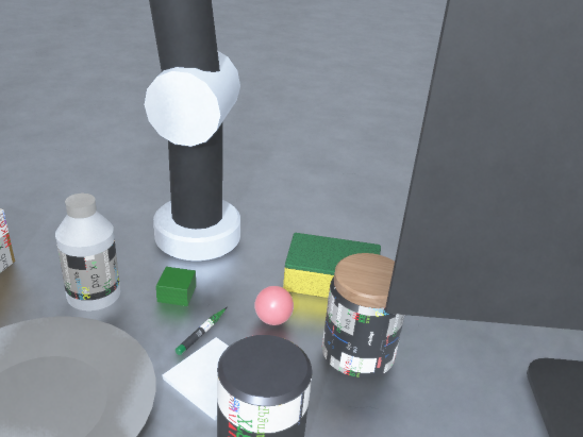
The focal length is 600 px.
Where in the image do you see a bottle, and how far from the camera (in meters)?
(87, 255), 0.622 meters

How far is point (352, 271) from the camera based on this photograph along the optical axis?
22.71 inches

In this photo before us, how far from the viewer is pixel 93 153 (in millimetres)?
981

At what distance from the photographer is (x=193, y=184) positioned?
28.18 inches

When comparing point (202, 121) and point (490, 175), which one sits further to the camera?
point (202, 121)

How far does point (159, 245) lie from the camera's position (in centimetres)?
76.2

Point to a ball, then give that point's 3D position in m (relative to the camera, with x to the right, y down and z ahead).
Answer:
(273,305), at (-0.019, 0.093, 0.637)

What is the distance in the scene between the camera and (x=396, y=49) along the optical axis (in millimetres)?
1592

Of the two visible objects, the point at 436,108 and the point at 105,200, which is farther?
the point at 105,200

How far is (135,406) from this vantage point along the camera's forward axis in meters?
0.538

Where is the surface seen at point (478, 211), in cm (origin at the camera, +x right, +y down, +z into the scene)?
(13.7, -0.5, 44.5)

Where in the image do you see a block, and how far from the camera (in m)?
(176,286), 0.669 m

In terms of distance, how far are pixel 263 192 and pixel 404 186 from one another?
22.7 centimetres

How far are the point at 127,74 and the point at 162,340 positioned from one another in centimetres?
83.7

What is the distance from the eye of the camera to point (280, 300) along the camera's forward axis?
25.18 inches

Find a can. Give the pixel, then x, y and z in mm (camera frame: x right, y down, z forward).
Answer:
(262, 409), at (-21, 140, 437)

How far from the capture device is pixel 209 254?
29.41 inches

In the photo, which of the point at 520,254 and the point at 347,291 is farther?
the point at 347,291

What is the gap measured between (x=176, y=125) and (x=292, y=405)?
350 mm

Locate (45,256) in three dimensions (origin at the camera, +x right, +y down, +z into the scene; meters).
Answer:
(-0.307, 0.048, 0.738)

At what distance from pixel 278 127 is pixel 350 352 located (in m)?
0.620
